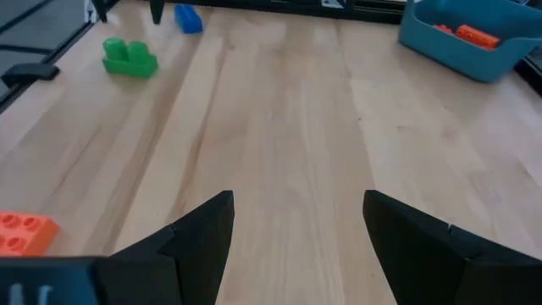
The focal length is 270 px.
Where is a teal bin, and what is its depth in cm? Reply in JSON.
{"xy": [503, 18], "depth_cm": 45.7}
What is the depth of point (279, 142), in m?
0.31
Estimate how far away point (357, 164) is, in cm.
29.8
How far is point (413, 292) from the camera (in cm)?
7.5
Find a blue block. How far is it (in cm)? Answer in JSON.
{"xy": [187, 18], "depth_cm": 44.6}
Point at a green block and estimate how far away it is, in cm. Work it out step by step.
Location: (129, 60)
Opposite edges: (127, 74), (132, 42)
Size in the image = √((132 − 127)² + (74 − 42)²) = 32 px
Actual size ≈ 4.3 cm
Distance = focal length × actual size / size in the image = 270 × 4.3 / 32 = 36.3 cm
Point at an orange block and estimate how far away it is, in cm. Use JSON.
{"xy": [29, 231], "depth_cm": 20.3}
